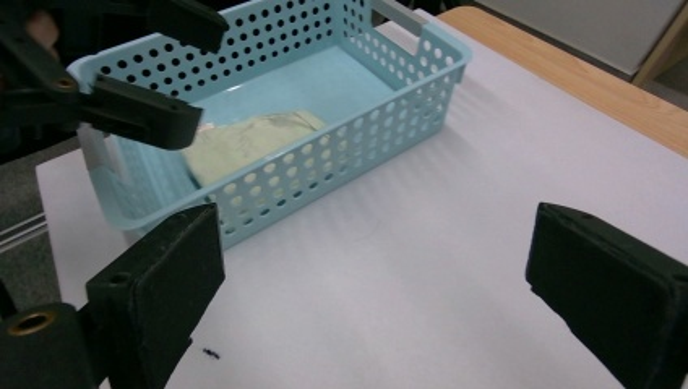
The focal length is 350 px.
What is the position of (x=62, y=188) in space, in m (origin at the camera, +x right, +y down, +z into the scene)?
(-0.269, -0.005, 0.335)

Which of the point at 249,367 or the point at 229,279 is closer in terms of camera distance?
the point at 249,367

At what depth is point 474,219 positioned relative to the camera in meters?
0.288

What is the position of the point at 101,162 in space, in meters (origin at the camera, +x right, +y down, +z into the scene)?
(-0.165, -0.021, 0.239)

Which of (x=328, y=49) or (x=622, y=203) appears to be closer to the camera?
(x=622, y=203)

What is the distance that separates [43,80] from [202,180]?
18.8 cm

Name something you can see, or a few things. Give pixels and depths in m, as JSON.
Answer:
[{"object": "folded cloth", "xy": [247, 140], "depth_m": 0.326}]

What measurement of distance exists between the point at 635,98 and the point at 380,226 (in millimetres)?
333

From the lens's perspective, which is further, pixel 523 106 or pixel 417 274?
pixel 523 106

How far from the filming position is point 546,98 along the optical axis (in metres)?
0.368

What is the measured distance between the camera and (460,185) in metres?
0.309

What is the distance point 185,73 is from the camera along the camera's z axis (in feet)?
1.199

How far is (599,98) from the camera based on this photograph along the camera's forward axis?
1.277ft

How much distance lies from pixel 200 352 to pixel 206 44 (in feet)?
0.664

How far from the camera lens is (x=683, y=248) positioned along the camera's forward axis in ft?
0.857

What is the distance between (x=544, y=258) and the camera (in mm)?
88

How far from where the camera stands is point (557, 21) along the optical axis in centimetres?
125.6

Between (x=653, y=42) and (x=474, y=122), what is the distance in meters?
1.169
